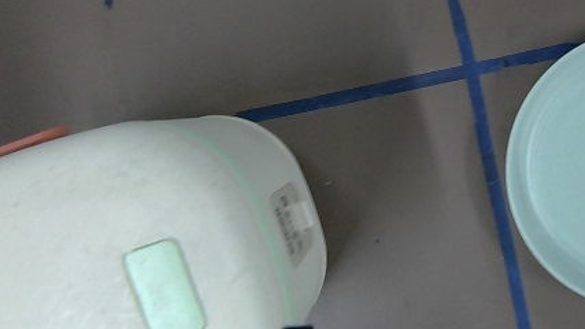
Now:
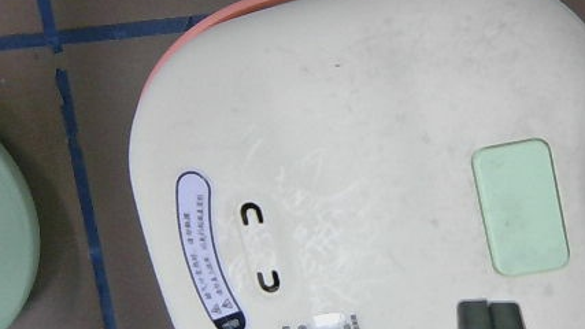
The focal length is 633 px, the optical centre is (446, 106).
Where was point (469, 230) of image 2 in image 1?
[128, 314]
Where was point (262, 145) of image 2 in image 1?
out of view
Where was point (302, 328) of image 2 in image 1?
out of view
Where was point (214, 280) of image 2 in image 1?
out of view
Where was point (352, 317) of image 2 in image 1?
out of view
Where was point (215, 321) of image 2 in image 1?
out of view
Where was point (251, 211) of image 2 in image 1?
out of view
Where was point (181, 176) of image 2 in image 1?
out of view
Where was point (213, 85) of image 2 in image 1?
out of view
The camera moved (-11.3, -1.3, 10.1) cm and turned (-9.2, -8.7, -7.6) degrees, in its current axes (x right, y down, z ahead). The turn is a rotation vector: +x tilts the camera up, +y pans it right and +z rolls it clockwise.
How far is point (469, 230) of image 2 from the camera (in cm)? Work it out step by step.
Same point in image 1: (128, 314)
Lens distortion: small
With the camera's turn undone = (128, 314) rotated by (9.2, 8.7, 7.6) degrees = (233, 164)
Disparity in x = 233 - 469 = -236 px
Pixels from centre = 233 - 446 = -213 px
Depth = (focal length * move right - pixels from centre * move ahead) / disparity = (633 * (-11.3) - (-213) * 10.1) / (-236) = (-7152.9 - (-2151.3)) / (-236) = -5001.6 / (-236) = 21.2 cm
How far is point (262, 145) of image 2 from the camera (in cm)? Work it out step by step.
Same point in image 1: out of view, so can't triangulate
Depth ≈ 21.5 cm
